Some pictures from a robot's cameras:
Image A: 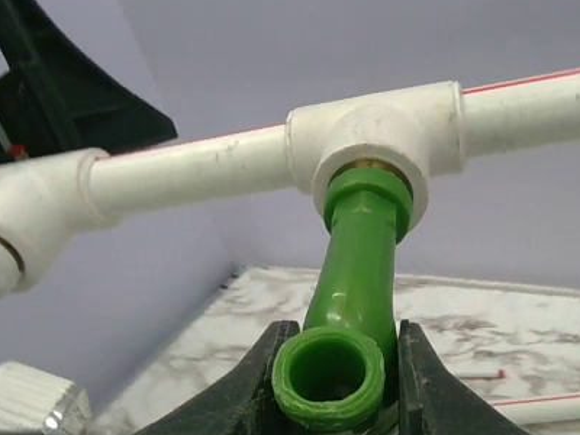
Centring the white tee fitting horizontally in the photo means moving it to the right.
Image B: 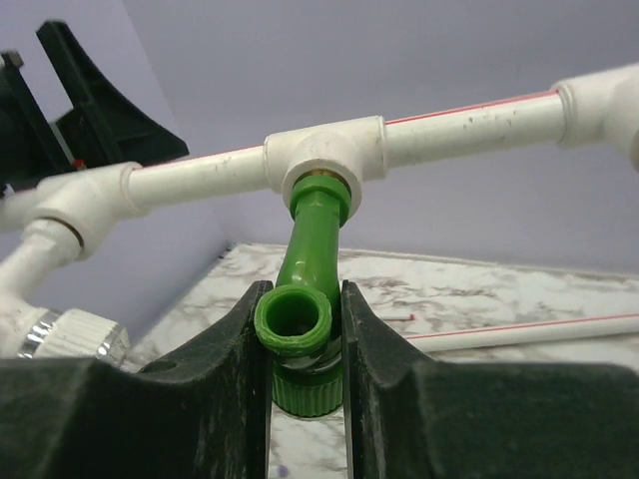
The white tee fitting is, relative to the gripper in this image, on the left.
